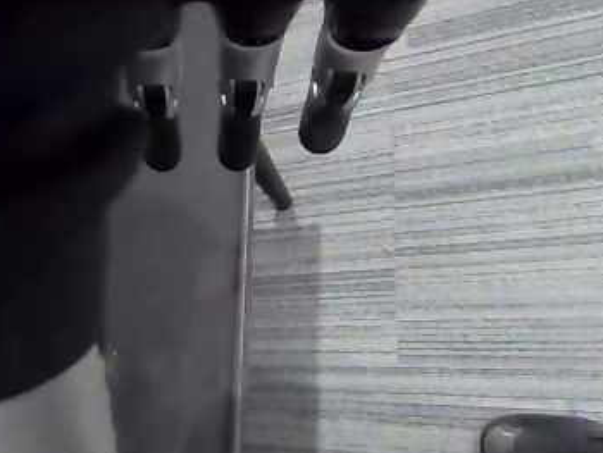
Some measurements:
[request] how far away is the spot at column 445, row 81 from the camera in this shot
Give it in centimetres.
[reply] Approx. 71.5 cm
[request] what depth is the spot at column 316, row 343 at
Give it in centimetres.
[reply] Approx. 63.7 cm
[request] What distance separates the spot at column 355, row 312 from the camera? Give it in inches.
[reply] Approx. 25.2 in
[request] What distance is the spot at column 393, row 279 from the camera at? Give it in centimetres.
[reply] Approx. 64.4 cm
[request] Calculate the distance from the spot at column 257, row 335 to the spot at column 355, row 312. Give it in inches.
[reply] Approx. 4.9 in
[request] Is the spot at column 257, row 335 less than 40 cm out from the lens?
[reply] No
